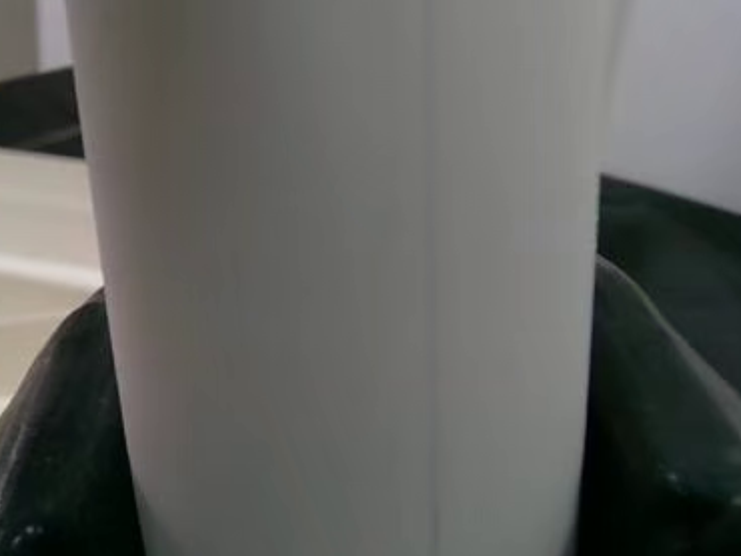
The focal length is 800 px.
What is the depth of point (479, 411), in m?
0.06
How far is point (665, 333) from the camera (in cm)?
6.6
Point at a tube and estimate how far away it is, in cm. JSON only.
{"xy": [339, 141], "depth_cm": 5.2}
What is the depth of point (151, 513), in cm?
6.1
